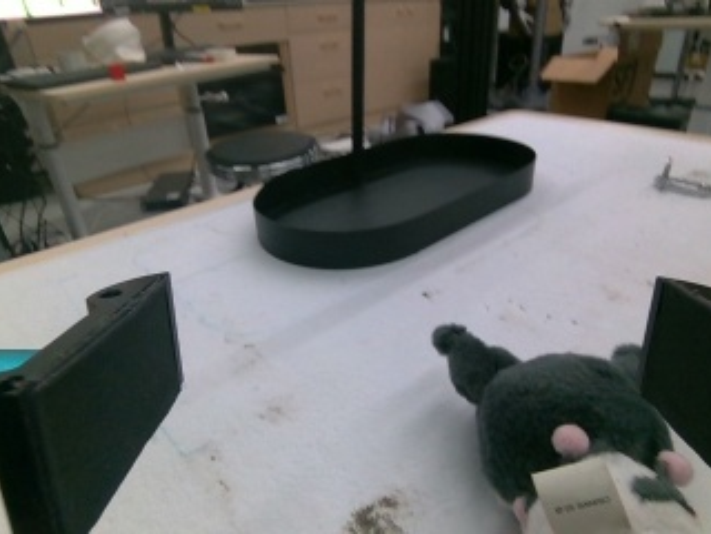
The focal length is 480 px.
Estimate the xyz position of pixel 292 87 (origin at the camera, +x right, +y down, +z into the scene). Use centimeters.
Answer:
(-36.8, -104.3, 281.5)

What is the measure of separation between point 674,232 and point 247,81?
261.1 cm

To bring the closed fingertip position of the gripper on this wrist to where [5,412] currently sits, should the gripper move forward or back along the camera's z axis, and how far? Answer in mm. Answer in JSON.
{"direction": "back", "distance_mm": 62}

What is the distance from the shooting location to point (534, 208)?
1.385ft

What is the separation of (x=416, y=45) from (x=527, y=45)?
800 millimetres

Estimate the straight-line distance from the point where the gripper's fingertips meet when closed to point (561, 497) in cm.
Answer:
6.2

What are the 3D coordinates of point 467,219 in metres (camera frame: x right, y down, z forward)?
(0.091, -0.039, 0.391)

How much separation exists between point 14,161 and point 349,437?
108.39 inches

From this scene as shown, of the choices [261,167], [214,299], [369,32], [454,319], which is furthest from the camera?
[369,32]

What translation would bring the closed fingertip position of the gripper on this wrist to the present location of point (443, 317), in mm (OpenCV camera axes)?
(42, 22, 175)

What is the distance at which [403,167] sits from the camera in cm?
52.8

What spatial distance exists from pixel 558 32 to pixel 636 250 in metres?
3.697

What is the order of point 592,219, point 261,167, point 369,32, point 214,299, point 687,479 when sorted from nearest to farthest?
point 687,479 → point 214,299 → point 592,219 → point 261,167 → point 369,32

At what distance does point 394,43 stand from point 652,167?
9.751ft

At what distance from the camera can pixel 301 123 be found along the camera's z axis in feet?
9.661

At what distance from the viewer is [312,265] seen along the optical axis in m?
0.347

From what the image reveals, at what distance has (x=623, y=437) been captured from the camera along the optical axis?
0.145 meters

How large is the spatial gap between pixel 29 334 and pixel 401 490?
244 mm

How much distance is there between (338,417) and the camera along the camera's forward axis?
0.224 metres

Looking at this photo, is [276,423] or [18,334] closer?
[276,423]

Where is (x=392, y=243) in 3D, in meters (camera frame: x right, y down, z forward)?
(0.026, -0.016, 0.342)

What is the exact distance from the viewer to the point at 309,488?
0.191 metres

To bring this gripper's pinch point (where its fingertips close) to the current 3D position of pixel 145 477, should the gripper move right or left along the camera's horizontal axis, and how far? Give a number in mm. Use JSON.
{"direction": "left", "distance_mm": 98}

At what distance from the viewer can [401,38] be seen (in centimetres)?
316.3

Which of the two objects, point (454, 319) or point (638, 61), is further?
point (638, 61)

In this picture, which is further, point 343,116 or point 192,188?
point 343,116

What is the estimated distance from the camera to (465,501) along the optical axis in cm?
18.3
